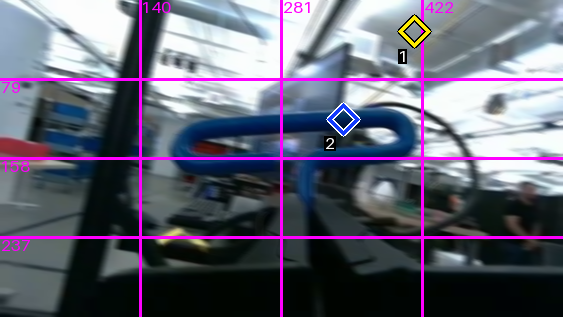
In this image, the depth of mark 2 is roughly 0.11 m.
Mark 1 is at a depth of 3.21 m.
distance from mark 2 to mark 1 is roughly 3.72 m
